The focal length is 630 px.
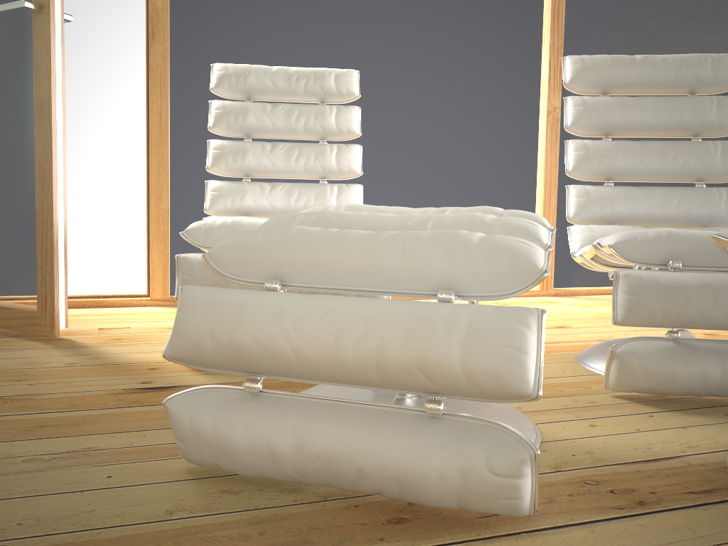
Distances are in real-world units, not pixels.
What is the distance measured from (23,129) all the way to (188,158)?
0.78m

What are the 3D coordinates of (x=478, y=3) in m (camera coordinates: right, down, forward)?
(0.55, -1.20, 3.02)

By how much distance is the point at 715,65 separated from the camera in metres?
2.06

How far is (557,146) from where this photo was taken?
3.18 metres

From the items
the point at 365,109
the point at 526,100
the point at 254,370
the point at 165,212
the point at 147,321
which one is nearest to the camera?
the point at 254,370

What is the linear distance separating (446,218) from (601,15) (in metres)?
2.62

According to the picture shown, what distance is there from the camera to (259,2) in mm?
2713

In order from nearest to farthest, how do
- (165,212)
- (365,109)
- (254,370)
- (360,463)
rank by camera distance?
1. (360,463)
2. (254,370)
3. (165,212)
4. (365,109)

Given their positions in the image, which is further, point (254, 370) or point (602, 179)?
point (602, 179)

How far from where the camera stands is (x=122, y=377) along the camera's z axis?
1.56 m

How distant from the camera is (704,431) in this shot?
1256 mm

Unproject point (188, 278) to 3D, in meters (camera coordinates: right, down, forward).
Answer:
(-0.45, 0.06, 1.61)

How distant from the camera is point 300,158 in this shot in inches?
89.8

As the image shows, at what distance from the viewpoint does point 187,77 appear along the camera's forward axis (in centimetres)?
265

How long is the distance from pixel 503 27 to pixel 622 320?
208cm

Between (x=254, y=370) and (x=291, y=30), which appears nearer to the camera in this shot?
(x=254, y=370)

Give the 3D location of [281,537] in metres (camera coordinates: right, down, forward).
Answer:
(-0.11, 0.37, 0.82)

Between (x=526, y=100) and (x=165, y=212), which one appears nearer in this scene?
(x=165, y=212)

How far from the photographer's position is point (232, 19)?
2.69 metres

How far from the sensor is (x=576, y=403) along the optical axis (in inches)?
55.9

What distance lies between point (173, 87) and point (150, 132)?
214mm

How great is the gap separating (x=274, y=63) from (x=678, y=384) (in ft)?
6.78

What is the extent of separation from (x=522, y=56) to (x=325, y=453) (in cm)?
269
